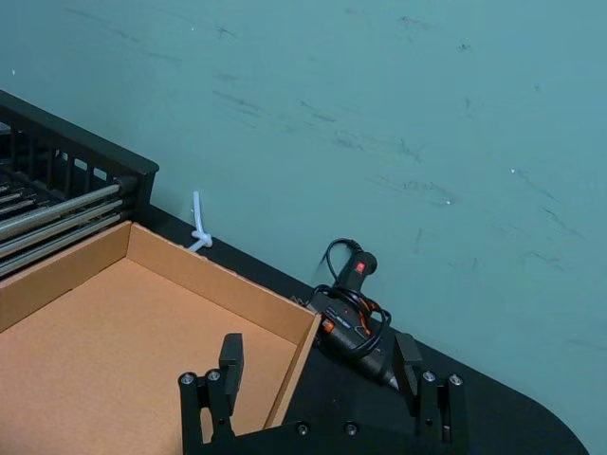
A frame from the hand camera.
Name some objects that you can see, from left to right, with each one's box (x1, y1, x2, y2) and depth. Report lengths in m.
1. brown cardboard box: [0, 223, 319, 455], 0.274 m
2. black metal roller rack: [0, 90, 158, 280], 0.388 m
3. white zip tie: [188, 191, 212, 252], 0.420 m
4. black heat gun: [307, 239, 398, 390], 0.339 m

